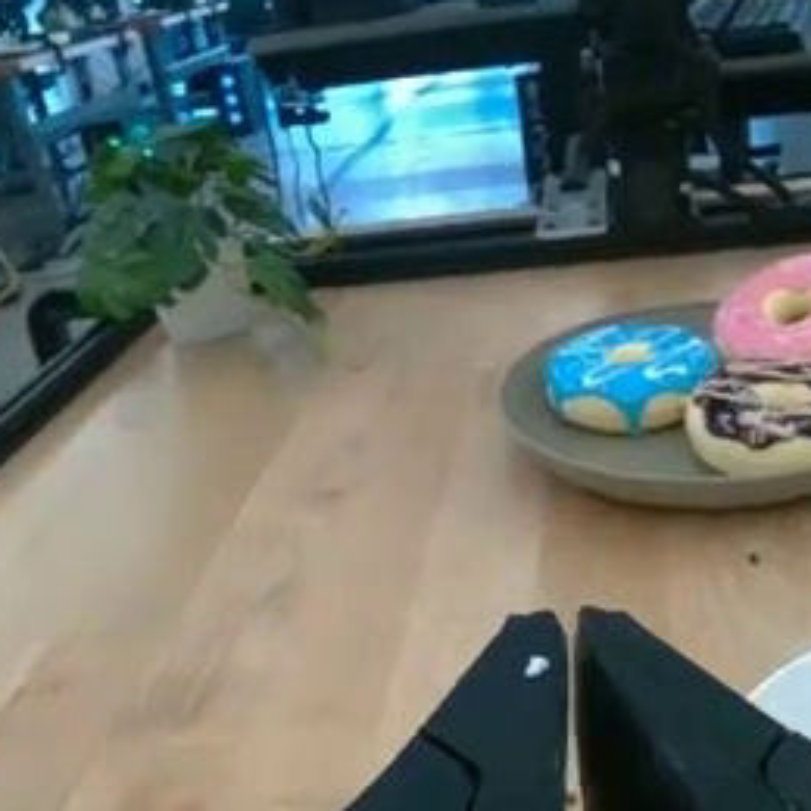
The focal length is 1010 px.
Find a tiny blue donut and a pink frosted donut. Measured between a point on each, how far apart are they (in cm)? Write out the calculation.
Tiny blue donut: at (625, 372), depth ≈ 48.6 cm
Pink frosted donut: at (806, 310), depth ≈ 51.5 cm
Offset across the image ≈ 10.3 cm
Depth offset = 51.5 - 48.6 = 2.9 cm
Total distance = sqrt(offset across the image^2 + depth offset^2) = sqrt(10.3^2 + 2.9^2) = 10.7 cm
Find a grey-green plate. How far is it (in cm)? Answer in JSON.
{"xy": [637, 469], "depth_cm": 45.3}
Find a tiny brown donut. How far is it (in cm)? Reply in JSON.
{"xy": [778, 416], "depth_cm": 42.2}
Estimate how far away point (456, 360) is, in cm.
60.7
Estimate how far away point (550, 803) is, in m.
0.065
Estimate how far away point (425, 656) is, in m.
0.364
